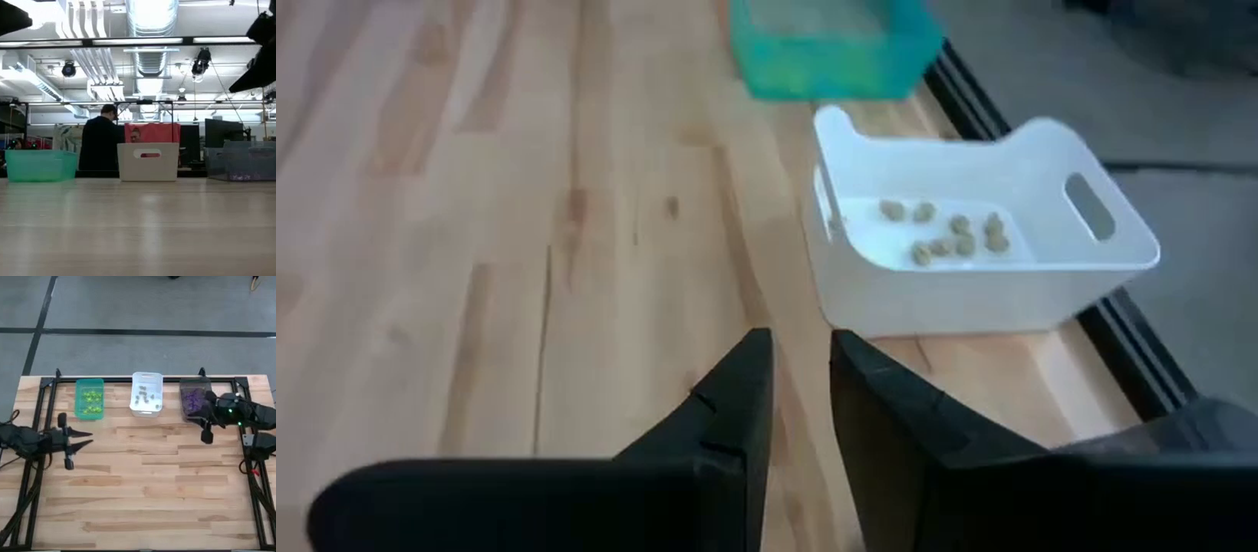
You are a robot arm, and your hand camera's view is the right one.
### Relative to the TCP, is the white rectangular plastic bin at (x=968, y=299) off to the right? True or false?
true

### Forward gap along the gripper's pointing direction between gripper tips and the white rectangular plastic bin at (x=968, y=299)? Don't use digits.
one hundred sixty-six millimetres

